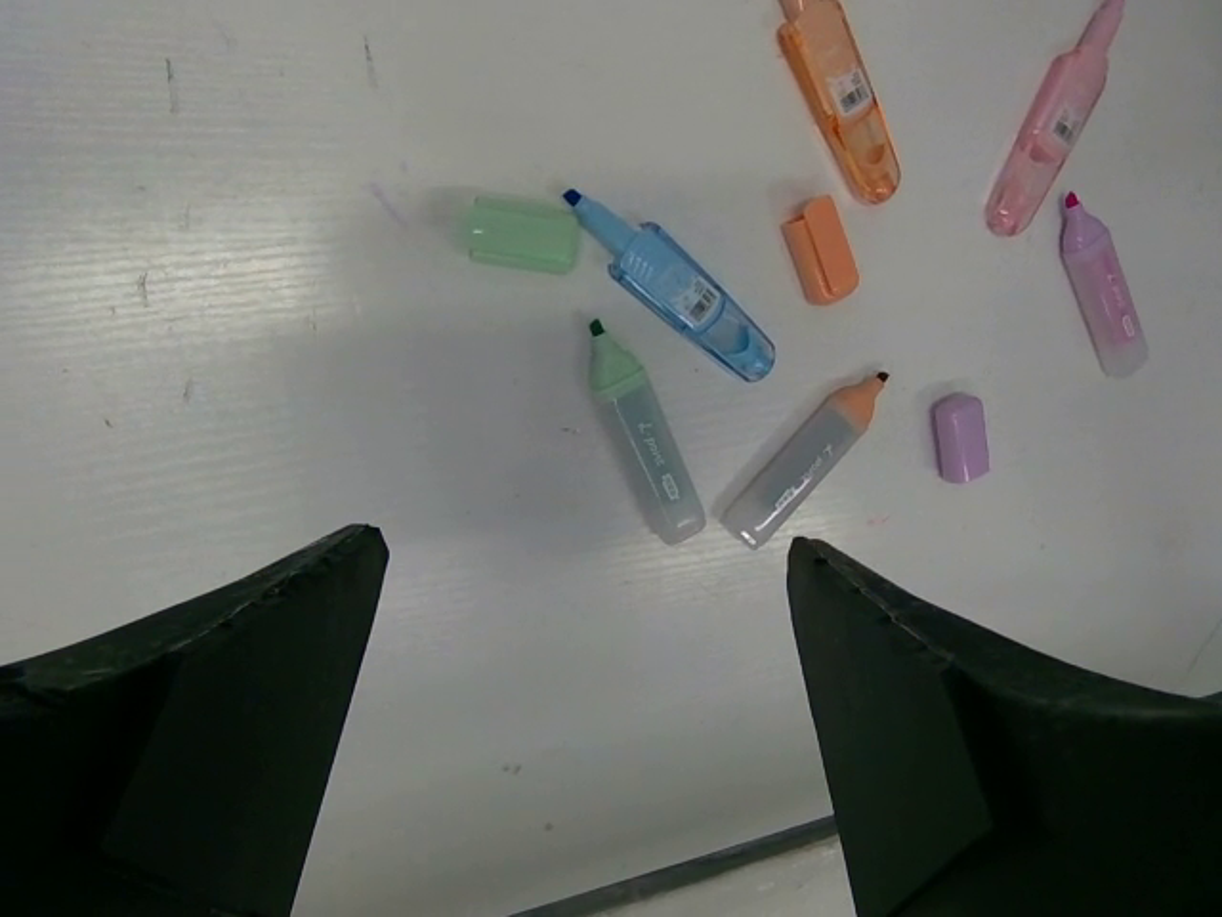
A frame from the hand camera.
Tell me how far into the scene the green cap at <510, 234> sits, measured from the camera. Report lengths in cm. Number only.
27.6

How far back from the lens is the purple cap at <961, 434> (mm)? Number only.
359

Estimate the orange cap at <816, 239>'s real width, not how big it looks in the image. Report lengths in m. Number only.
0.023

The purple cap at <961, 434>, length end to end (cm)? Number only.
4.3

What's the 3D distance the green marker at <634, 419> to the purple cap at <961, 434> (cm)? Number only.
16.6

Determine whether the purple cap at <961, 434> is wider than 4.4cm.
No.

